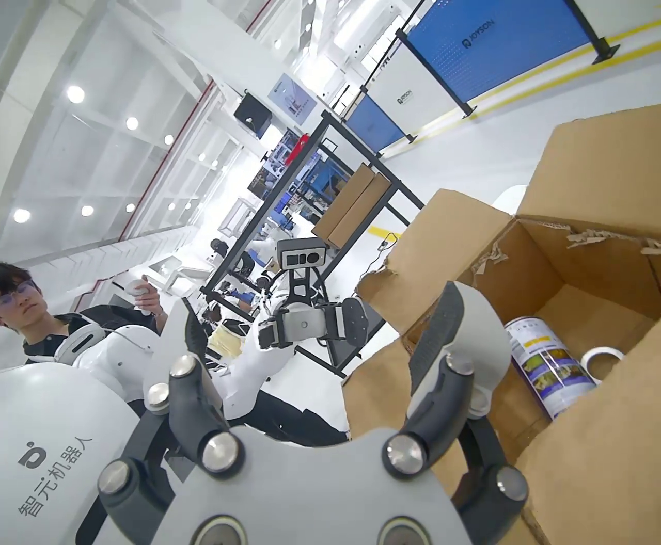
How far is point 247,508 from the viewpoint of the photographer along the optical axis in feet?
0.173

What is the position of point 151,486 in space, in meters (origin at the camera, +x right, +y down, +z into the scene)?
(-0.047, 0.057, 0.062)

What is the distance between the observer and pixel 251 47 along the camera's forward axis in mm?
3438

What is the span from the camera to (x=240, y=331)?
83.13 inches

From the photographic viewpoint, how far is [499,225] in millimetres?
349

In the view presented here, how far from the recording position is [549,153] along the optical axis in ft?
0.992

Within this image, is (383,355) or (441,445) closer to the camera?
(441,445)

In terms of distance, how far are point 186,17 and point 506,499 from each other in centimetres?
536.1

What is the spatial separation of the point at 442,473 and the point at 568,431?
0.108m

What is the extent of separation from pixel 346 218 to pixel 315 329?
647 millimetres

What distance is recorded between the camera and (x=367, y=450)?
2.37 inches

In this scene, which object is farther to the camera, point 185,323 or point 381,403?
point 381,403

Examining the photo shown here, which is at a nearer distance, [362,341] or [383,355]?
[362,341]

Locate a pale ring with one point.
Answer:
[602, 359]

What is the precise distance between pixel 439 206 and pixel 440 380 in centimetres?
39.8

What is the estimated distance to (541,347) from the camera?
0.302 metres

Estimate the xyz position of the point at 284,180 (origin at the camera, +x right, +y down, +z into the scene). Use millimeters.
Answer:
(-151, -310, 851)

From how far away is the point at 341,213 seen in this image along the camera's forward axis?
3.016 ft
